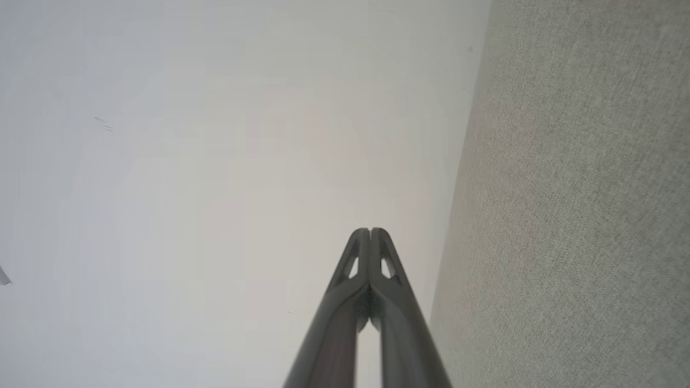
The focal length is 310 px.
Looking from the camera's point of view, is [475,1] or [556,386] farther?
[475,1]

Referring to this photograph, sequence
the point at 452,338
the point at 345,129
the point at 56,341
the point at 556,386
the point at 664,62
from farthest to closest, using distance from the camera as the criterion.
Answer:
1. the point at 56,341
2. the point at 345,129
3. the point at 452,338
4. the point at 556,386
5. the point at 664,62

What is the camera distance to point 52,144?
1.960 feet

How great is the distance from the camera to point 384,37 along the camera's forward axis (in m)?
0.52

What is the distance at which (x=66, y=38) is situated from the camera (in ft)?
1.71

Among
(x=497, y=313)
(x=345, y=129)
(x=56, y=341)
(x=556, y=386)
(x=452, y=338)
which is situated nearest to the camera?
(x=556, y=386)

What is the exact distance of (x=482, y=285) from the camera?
297 millimetres

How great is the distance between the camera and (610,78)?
144 mm

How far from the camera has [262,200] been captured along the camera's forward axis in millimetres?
640

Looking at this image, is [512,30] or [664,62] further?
[512,30]

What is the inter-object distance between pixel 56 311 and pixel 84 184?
348 mm

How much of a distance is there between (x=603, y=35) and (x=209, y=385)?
101.4cm

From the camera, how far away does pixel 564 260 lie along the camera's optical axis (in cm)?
18.2

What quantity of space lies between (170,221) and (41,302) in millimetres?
391

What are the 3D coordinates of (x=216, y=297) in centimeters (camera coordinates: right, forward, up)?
(-29.1, 74.0, -23.5)

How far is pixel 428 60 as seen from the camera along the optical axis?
529mm

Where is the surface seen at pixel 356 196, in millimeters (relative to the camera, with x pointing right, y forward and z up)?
(23, 632, -6)

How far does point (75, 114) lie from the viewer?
57.5 cm

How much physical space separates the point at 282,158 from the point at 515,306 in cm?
47.2

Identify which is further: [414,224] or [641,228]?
[414,224]

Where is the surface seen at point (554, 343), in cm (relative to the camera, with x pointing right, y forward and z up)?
(13.2, 19.1, -9.5)

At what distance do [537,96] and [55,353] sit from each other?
112.2cm

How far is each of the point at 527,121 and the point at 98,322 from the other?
95.1 cm
